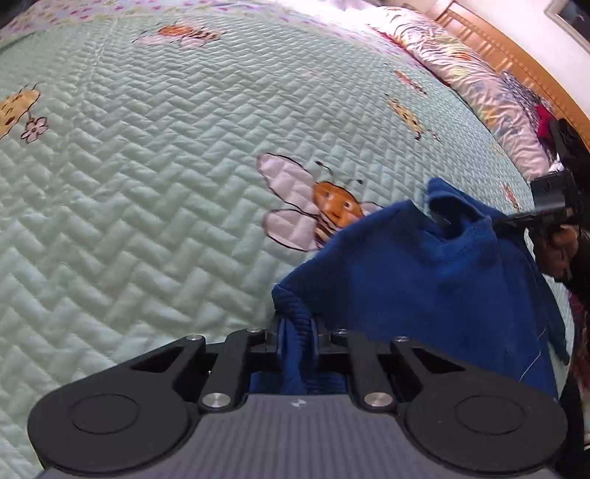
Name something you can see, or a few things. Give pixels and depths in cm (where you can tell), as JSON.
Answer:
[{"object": "blue sweater", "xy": [435, 279], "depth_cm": 19.1}, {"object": "wooden headboard", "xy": [516, 62]}, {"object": "floral pillow", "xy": [475, 88], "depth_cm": 77.2}]

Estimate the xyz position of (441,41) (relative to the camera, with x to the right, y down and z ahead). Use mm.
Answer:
(688, -1018, 884)

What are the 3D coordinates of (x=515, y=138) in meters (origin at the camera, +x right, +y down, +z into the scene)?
(0.792, -0.421, 0.701)

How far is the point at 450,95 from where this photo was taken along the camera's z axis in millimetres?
769

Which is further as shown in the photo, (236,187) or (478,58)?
(478,58)

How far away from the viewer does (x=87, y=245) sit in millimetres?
124

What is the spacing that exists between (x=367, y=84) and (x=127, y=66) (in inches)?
15.51

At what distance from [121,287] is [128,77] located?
23.7cm

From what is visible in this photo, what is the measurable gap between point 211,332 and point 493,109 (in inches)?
45.74

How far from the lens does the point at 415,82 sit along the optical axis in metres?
0.62

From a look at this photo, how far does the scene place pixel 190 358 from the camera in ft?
0.26

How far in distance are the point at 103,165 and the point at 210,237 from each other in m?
0.10

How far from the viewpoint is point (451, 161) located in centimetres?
38.8

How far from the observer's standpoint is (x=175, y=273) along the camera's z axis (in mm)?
140

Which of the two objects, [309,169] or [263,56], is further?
[263,56]

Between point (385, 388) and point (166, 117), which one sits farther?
point (166, 117)

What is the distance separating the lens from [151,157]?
0.558ft

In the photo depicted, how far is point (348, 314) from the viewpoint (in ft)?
0.52
